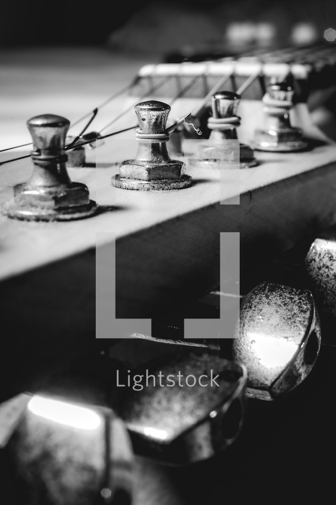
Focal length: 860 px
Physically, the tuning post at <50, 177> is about 0.016 m in length.
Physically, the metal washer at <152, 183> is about 0.014 m in length.
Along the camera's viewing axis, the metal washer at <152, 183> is 0.149 m out.
